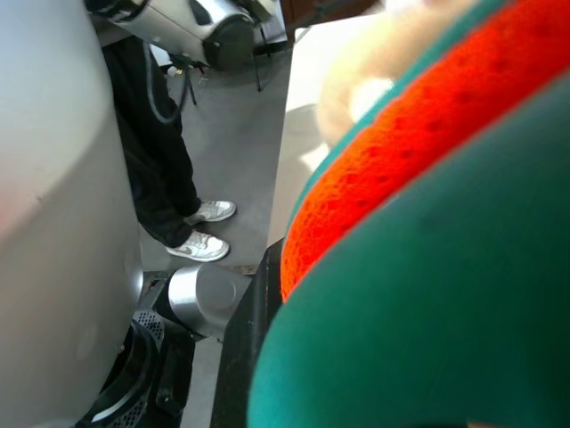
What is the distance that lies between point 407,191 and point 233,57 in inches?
13.36

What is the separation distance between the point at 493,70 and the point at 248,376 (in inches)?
3.07

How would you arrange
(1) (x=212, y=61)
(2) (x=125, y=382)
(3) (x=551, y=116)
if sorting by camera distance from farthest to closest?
(1) (x=212, y=61) > (2) (x=125, y=382) > (3) (x=551, y=116)

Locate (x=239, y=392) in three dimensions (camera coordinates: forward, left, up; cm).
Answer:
(7.3, 0.9, -3.7)

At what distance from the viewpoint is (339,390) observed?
0.06 m

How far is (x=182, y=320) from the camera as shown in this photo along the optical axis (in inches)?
13.42

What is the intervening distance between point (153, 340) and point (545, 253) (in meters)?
0.27

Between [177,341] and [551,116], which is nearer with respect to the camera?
[551,116]

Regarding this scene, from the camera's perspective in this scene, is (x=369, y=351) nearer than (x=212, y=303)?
Yes

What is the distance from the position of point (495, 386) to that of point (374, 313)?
2.2 centimetres

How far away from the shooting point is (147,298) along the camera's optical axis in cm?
34.3

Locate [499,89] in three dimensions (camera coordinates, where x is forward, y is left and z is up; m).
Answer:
(0.067, -0.042, 0.024)

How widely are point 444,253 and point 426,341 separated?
0.051ft

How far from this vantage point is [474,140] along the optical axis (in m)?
0.06

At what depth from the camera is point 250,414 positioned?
2.68 inches

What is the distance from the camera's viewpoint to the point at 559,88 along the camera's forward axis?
0.06 meters

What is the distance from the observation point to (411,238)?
0.07 meters

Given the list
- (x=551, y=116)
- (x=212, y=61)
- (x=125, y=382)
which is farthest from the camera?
(x=212, y=61)

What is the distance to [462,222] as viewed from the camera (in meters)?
0.06

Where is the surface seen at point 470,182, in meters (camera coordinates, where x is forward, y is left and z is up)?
(0.062, -0.034, 0.006)

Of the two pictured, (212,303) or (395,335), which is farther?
(212,303)

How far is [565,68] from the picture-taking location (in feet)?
0.21
